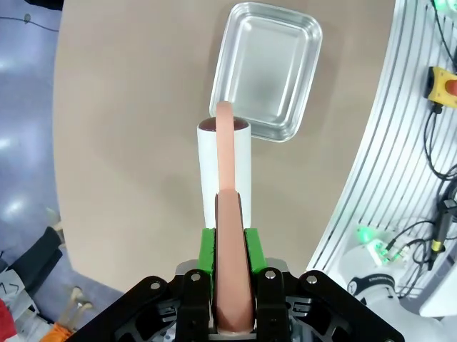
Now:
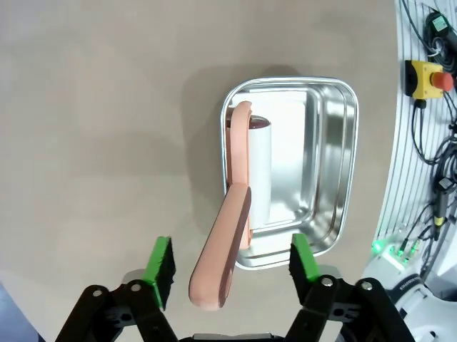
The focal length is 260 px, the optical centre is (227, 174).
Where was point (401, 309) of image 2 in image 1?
[363, 298]
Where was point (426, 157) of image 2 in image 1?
[436, 169]
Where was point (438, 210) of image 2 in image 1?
[437, 232]
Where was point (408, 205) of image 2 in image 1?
[407, 210]
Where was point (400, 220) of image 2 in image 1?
[395, 222]
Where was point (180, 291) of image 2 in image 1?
[174, 150]
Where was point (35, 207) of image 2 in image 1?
[110, 55]
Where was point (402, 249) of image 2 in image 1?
[387, 249]
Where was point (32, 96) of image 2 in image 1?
out of view
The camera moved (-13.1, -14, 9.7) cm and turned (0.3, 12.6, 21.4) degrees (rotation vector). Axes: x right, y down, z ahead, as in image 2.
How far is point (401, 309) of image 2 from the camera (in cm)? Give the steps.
Match in image 1: (363, 298)
Lens distortion: too large to triangulate
Estimated depth: about 45.4 cm
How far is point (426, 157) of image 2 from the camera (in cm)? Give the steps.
Match in image 1: (436, 169)
Lens distortion: too large to triangulate
Estimated depth: about 52.5 cm
